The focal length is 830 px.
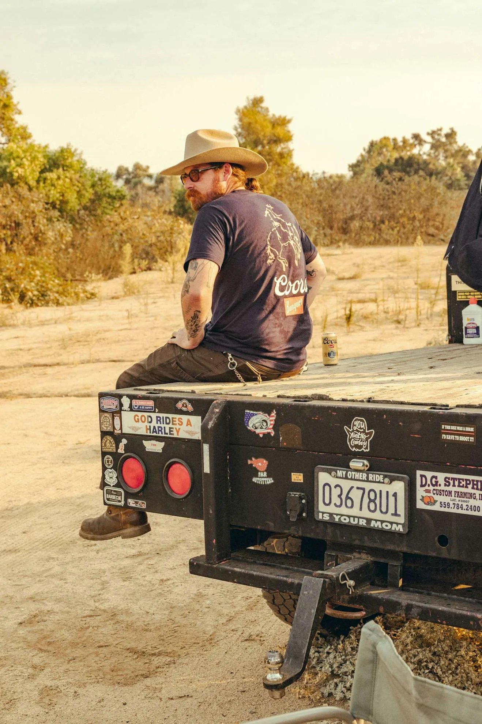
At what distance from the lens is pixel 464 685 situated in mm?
3207

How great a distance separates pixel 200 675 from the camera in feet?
11.6

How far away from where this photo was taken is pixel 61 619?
4.09 m

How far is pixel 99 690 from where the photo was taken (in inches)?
135

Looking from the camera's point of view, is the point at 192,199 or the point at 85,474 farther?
the point at 85,474

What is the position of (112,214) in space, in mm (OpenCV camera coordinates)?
(-3370, -3870, 21875)

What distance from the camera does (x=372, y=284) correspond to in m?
15.9

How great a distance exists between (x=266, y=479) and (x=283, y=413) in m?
0.26

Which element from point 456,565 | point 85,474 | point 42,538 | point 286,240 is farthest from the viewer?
point 85,474

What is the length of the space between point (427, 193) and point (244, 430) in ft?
75.4

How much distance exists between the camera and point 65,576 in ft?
15.1

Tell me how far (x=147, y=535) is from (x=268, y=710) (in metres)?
2.11

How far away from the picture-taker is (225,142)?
4352 millimetres

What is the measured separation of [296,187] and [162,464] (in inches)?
896

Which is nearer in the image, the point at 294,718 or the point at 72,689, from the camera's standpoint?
the point at 294,718

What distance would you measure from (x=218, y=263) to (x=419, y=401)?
1.40 meters

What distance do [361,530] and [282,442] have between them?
42cm

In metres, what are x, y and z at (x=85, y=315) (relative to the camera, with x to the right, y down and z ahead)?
(-2.73, -0.81, 14.58)

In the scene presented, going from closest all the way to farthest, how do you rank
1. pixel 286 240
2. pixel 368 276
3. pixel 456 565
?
pixel 456 565 < pixel 286 240 < pixel 368 276

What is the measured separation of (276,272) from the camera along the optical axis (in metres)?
4.05

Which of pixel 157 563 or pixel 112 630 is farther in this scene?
pixel 157 563

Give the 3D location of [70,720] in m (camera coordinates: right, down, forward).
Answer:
(-0.66, 1.39, 3.22)

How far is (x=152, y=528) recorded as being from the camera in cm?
538
